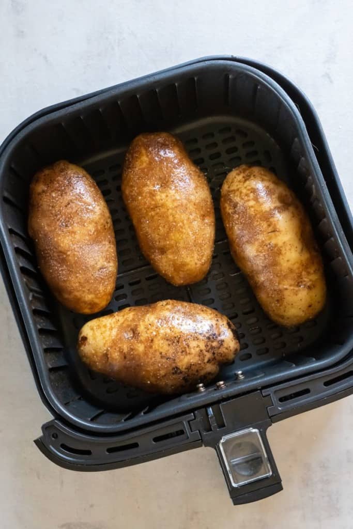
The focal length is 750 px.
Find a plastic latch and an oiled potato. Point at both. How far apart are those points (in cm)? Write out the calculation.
Plastic latch: at (244, 457), depth ≈ 54.2 cm
Oiled potato: at (159, 346), depth ≈ 59.1 cm
Offset across the image ≈ 9.7 cm
Depth offset = 59.1 - 54.2 = 4.9 cm
Total distance = sqrt(offset across the image^2 + depth offset^2) = sqrt(9.7^2 + 4.9^2) = 10.9 cm
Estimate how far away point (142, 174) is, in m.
0.623
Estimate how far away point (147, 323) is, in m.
0.597
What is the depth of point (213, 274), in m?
0.651
